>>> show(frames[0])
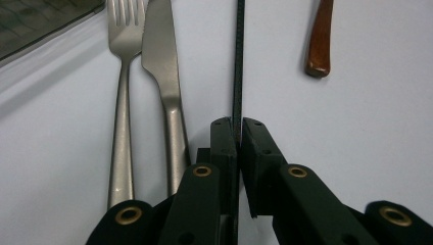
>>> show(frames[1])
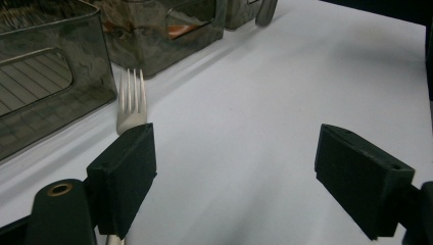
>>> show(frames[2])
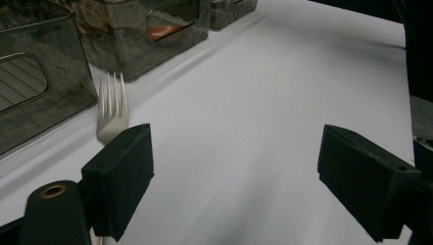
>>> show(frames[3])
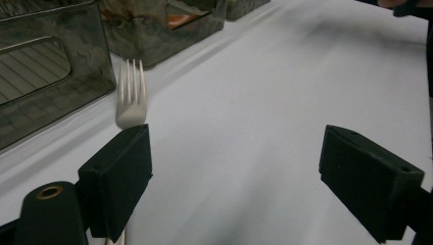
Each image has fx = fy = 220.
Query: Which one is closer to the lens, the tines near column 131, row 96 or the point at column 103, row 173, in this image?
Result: the point at column 103, row 173
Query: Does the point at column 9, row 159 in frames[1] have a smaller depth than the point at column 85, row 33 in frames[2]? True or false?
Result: true
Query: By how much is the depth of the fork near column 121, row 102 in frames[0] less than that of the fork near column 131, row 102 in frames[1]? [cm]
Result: 8.8 centimeters
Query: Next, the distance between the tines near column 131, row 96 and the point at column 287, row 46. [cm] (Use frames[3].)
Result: 21.7 centimeters
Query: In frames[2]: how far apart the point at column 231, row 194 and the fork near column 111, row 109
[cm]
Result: 12.7 centimeters
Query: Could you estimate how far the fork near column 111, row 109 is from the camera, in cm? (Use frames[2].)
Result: 19.5 centimeters
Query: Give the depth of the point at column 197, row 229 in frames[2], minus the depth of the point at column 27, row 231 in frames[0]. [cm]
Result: 4.6 centimeters
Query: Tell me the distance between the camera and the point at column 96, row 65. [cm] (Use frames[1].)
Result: 17.3 centimeters
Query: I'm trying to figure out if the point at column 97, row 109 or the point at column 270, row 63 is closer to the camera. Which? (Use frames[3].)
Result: the point at column 97, row 109
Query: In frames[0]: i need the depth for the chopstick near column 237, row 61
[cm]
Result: 14.3 centimeters
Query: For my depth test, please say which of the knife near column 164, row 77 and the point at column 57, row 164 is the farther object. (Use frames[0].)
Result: the knife near column 164, row 77
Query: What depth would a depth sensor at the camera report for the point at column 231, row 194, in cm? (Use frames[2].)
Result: 15.3 centimeters
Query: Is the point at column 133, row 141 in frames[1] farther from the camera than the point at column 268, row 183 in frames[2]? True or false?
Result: false
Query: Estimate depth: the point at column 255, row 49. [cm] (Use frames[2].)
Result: 31.2 centimeters
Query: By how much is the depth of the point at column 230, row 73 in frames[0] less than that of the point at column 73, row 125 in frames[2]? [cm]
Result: 4.2 centimeters
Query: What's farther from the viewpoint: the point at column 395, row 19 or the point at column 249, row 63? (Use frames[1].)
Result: the point at column 395, row 19
